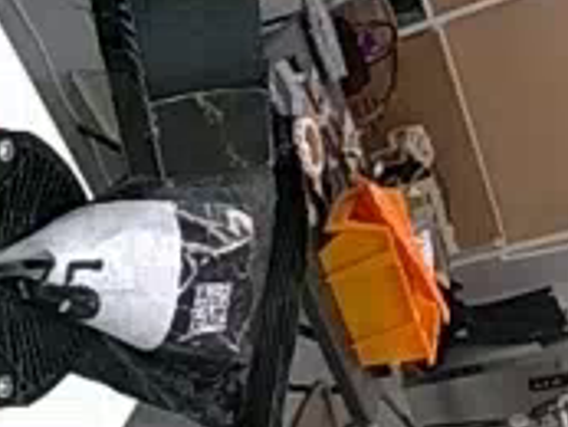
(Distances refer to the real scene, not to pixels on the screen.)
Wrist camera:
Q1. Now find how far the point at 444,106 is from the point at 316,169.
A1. approximately 7.0 feet

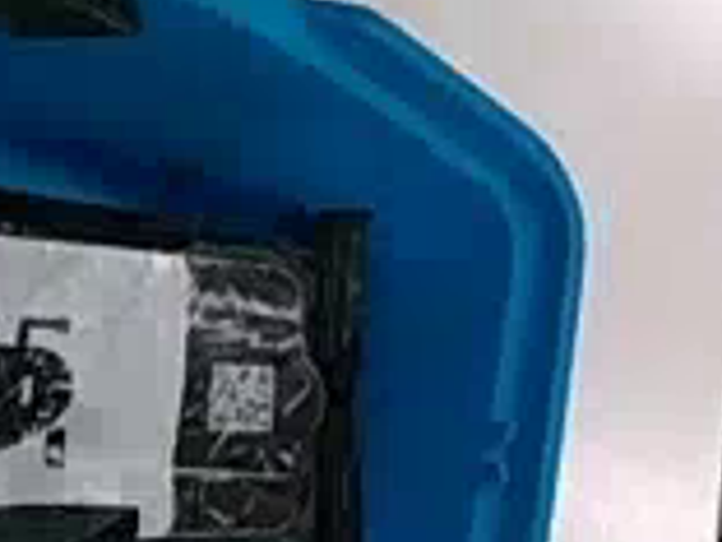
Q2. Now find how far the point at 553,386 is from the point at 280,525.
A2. approximately 0.2 feet

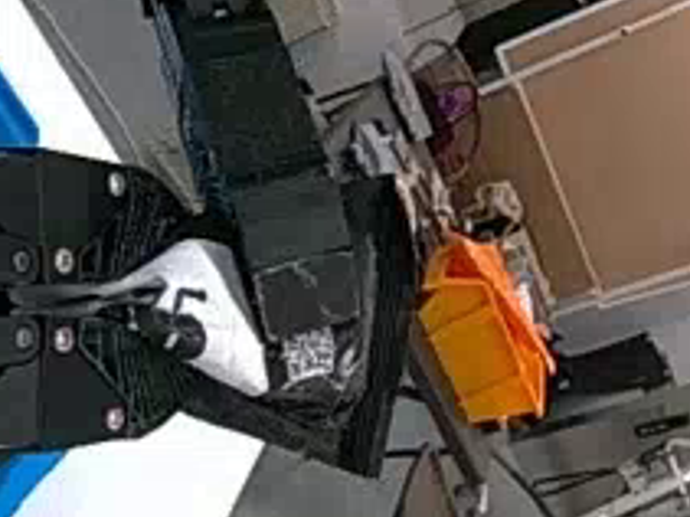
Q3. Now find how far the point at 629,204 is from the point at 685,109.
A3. approximately 1.6 feet

